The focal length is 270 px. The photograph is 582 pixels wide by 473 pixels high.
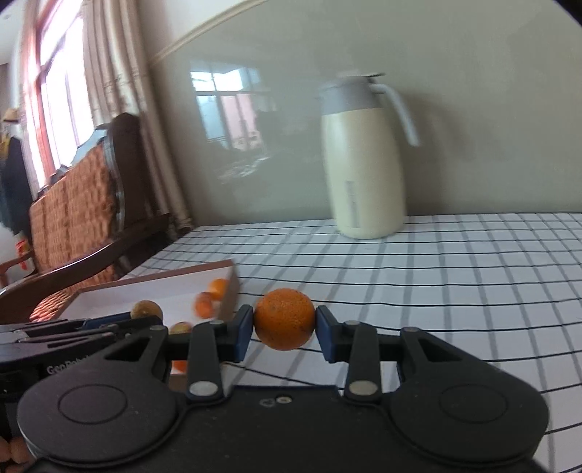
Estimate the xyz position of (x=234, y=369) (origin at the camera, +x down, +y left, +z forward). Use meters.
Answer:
(0.122, 0.051, 0.249)

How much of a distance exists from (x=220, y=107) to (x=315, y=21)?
31.6 centimetres

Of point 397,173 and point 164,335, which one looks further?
point 397,173

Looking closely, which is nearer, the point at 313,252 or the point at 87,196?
the point at 313,252

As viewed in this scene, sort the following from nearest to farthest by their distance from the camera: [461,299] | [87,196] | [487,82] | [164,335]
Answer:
[164,335]
[461,299]
[487,82]
[87,196]

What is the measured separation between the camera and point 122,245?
0.59 m

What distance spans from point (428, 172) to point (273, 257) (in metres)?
0.34

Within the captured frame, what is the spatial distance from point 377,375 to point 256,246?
473 mm

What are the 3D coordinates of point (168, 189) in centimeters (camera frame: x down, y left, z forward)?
(-17.0, 34.6, 74.2)

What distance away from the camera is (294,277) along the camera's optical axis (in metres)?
0.39

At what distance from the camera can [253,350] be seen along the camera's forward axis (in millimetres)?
270

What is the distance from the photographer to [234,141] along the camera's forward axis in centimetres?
63.1

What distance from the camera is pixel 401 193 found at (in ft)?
1.39

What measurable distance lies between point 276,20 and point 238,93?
0.677 ft

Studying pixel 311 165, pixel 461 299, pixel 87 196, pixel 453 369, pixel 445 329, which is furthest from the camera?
pixel 87 196

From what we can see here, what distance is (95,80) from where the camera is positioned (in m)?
0.62

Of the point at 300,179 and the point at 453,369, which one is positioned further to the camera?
the point at 300,179

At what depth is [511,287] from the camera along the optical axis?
236mm

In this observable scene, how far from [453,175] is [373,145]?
206mm

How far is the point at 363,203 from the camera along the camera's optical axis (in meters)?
0.41

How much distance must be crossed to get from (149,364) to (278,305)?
0.259ft

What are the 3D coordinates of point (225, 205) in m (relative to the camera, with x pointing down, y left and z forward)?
(-0.115, 0.166, 0.729)

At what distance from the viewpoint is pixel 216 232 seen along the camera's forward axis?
0.67 m
